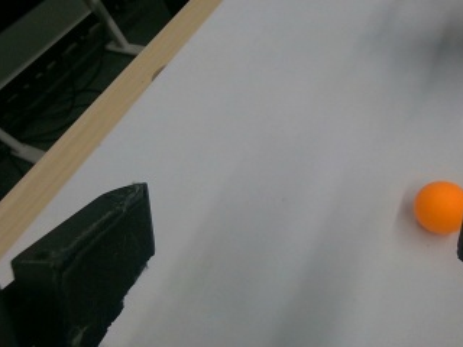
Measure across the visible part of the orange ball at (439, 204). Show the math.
Actual span ≈ 3.8 cm
Edge pixels: (434, 231), (444, 181)
Span in the image = √((444 − 434)² + (231 − 181)²) = 51 px
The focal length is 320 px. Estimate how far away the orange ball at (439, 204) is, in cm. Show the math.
Distance = focal length × actual span / span in the image = 320 × 3.8 / 51 = 23.8 cm
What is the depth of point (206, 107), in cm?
38.7
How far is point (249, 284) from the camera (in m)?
0.26
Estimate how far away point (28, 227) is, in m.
0.34
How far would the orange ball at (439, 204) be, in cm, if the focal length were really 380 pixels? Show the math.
Distance = focal length × actual span / span in the image = 380 × 3.8 / 51 = 28.3 cm
